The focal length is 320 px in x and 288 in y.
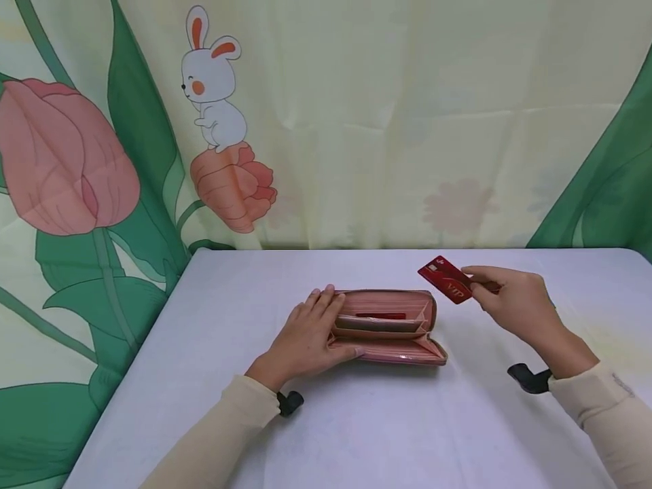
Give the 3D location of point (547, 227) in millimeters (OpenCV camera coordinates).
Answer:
(478, -40, 719)

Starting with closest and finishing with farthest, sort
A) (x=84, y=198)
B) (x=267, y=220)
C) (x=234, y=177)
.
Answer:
(x=84, y=198)
(x=234, y=177)
(x=267, y=220)

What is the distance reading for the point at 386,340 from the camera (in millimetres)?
554

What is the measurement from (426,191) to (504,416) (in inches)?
18.00

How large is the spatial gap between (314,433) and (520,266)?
57.8 centimetres

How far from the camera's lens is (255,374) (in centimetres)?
42.2

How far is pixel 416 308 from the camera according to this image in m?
0.543

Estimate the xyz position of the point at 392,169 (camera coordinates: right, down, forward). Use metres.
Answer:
(0.132, -0.168, 0.649)

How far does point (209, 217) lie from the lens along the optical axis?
78.4 cm

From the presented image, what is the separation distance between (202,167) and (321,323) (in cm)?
41.3

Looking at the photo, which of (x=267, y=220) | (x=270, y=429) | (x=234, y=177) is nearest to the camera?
(x=270, y=429)

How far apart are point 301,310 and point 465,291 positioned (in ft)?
0.862

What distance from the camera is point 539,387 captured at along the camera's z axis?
0.418 metres

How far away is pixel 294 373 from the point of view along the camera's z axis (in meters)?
0.432

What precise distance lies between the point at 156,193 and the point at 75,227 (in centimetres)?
20.4

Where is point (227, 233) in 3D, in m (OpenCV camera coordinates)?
(-0.249, -0.031, 0.788)

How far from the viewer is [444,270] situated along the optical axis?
511mm

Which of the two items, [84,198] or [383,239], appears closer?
[84,198]

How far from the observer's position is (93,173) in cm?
53.1

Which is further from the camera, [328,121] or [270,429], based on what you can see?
[328,121]

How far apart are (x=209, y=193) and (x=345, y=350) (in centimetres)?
46.9

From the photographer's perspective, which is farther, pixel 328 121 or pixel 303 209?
pixel 303 209

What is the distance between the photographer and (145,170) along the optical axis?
0.626 metres
